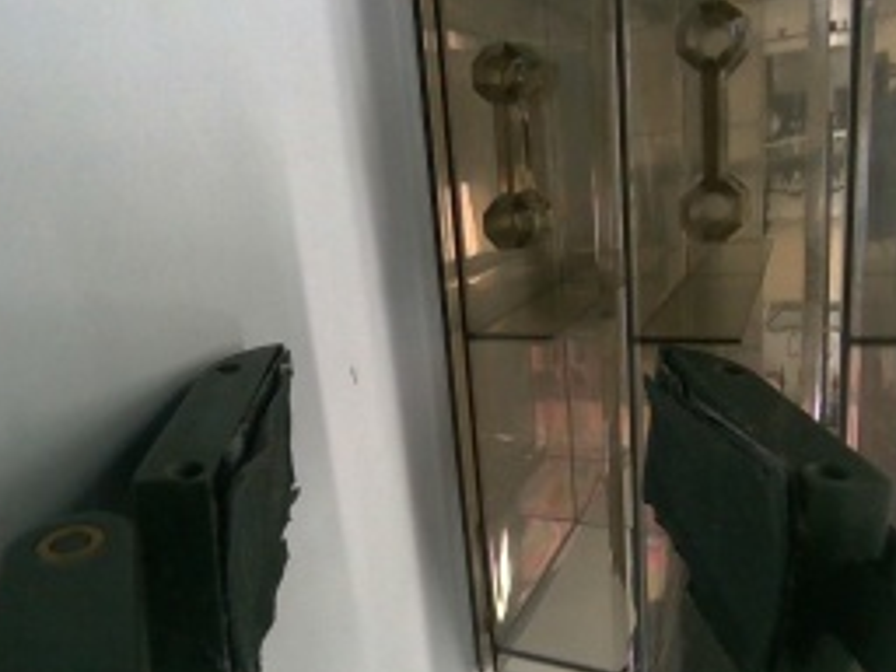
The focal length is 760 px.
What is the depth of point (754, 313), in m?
0.12
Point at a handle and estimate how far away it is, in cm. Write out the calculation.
Position in the image: (712, 26)
Opposite edges: (712, 1), (712, 239)
Span in pixels = 239 - 1 = 238 px
Physical span: about 3.5 cm
Depth = focal length * physical span / span in pixels = 760 * 3.5 / 238 = 11.2 cm
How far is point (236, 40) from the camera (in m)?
0.10
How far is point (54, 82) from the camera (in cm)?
7.8
